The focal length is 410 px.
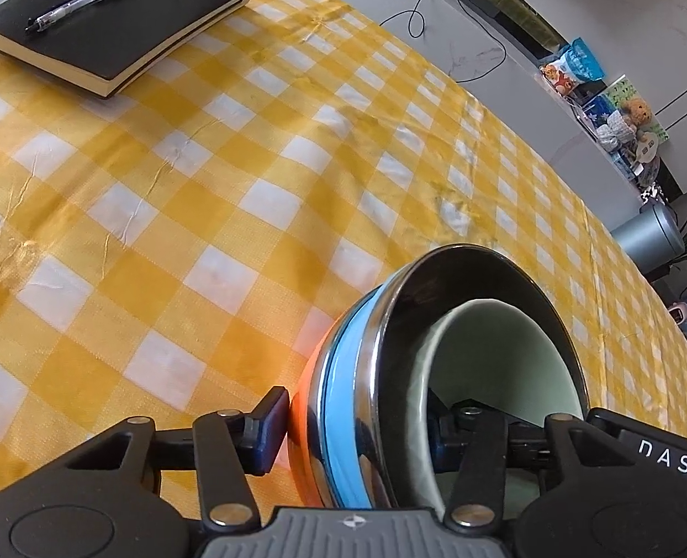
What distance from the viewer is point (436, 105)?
41.3 centimetres

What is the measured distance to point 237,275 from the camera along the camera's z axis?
199mm

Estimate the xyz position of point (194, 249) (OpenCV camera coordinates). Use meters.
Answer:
(-0.073, -0.015, 0.193)

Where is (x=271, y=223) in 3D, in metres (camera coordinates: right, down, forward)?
(-0.040, -0.031, 0.224)

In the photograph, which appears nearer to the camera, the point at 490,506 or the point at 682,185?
the point at 490,506

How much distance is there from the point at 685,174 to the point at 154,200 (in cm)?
221.2

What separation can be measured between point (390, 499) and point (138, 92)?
10.05 inches

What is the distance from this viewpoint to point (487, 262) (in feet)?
0.485

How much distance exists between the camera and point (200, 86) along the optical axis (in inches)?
9.66

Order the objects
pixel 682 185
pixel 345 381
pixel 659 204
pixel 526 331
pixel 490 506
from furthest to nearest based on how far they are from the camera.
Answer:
pixel 682 185 → pixel 659 204 → pixel 526 331 → pixel 345 381 → pixel 490 506

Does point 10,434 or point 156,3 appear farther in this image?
point 156,3

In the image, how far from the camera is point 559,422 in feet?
0.288

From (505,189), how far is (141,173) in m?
0.349

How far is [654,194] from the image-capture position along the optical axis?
4.776 feet

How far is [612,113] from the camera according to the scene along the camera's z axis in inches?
53.62

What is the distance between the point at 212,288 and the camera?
0.622 feet

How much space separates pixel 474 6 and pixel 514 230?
140.1 cm

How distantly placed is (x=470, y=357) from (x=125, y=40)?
0.266 meters

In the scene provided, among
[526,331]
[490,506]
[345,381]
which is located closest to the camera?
[490,506]

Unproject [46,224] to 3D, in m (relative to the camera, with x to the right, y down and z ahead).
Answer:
(-0.140, -0.027, 0.156)

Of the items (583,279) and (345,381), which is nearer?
(345,381)

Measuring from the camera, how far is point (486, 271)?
0.150 m

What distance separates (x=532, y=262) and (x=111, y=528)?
38.8cm
